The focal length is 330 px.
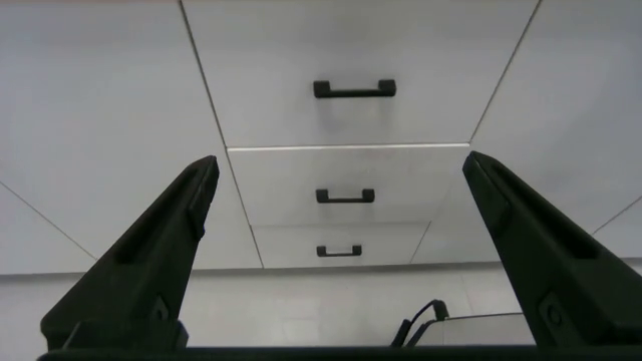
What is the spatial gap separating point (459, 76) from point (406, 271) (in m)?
0.620

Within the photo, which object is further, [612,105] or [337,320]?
[337,320]

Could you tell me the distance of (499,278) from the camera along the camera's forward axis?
0.903 meters

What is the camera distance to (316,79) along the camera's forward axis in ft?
1.355

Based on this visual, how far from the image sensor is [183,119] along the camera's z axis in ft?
1.504

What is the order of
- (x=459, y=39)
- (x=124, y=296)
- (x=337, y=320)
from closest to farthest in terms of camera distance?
(x=124, y=296)
(x=459, y=39)
(x=337, y=320)

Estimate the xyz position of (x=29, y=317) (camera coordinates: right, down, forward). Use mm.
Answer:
(-728, 323, 831)

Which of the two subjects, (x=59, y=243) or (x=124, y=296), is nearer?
(x=124, y=296)

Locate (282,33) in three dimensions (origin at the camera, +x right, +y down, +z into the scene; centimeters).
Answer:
(-4.2, -17.1, 36.6)

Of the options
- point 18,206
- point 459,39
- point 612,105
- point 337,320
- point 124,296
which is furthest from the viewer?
point 337,320

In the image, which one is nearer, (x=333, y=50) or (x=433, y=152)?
(x=333, y=50)

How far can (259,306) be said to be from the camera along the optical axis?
2.778 feet

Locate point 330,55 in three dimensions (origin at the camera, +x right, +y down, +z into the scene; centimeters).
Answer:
(1.2, -15.5, 38.8)

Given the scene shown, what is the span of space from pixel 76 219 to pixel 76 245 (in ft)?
0.374

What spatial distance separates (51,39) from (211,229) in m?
0.396

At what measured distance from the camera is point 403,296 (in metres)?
0.870

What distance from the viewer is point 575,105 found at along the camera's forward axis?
45.8cm

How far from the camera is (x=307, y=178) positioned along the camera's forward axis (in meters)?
0.551

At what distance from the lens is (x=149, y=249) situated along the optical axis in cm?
8.5

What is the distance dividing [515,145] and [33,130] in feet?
2.344

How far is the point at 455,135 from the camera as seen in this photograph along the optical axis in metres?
0.493

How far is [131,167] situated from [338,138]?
0.335 meters

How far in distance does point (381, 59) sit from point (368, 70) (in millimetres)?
20
